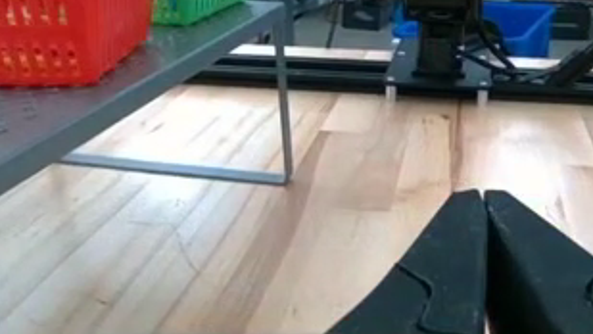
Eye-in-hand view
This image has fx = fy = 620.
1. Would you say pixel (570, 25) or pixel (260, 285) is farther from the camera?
Farther: pixel (570, 25)
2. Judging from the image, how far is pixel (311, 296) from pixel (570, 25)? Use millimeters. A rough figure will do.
It comes to 3491 mm.
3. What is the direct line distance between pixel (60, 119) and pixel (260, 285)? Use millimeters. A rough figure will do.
That's roughly 189 mm.
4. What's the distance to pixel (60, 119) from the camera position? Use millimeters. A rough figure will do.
About 282 mm from the camera.
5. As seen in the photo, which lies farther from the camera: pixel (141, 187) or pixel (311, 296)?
My answer is pixel (141, 187).
